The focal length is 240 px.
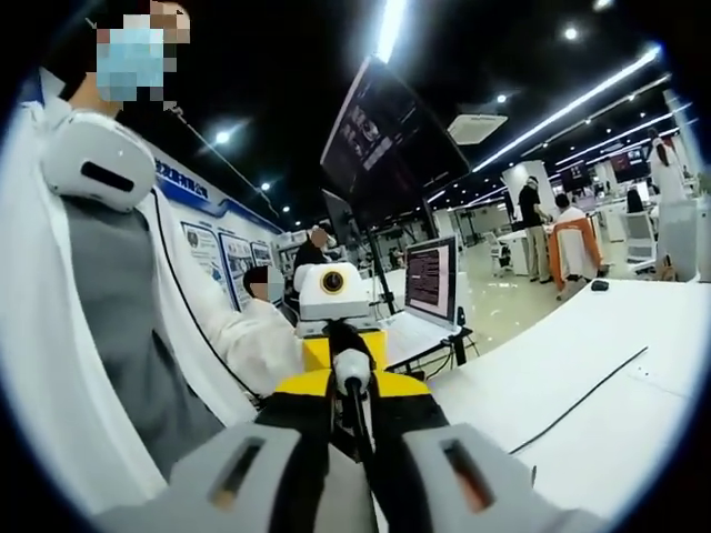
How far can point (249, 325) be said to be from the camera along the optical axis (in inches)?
12.87

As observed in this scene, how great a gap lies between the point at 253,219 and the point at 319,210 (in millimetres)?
1518

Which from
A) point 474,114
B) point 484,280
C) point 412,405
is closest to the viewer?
point 412,405

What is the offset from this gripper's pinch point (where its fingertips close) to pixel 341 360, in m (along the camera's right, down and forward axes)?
(-0.012, -0.008, 0.001)

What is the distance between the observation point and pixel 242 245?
312.7cm

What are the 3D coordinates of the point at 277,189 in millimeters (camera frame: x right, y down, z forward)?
(-1459, -1464, 4059)

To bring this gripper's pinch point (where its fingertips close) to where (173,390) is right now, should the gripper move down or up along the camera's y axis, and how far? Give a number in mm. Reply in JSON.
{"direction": "down", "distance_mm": 73}

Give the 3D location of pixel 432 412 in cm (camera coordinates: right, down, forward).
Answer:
(2.9, 5.4, 7.1)

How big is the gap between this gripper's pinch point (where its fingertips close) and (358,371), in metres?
0.012

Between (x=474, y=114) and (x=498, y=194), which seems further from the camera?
(x=498, y=194)

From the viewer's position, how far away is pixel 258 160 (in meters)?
3.015

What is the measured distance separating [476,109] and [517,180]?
139.65 inches

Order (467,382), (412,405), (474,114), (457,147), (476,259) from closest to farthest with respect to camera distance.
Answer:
(412,405)
(457,147)
(467,382)
(474,114)
(476,259)

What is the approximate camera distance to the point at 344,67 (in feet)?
5.642

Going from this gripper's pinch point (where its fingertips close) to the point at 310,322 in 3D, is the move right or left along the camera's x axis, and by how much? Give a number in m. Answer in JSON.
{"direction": "left", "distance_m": 0.053}

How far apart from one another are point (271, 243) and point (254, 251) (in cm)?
102.8

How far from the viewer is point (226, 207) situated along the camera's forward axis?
2.845 meters

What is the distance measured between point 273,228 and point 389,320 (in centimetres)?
440.1

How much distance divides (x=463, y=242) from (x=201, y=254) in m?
5.087

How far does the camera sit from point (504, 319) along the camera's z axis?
229.3 centimetres

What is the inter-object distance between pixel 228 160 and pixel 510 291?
180.14 inches

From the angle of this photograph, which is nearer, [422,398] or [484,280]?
[422,398]

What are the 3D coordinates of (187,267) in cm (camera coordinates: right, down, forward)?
(-26.6, 0.0, 30.3)

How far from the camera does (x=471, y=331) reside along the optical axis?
21.63 inches

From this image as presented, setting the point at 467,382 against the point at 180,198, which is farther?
the point at 180,198

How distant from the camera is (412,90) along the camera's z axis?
14.68 inches

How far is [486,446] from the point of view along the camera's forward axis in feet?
0.146
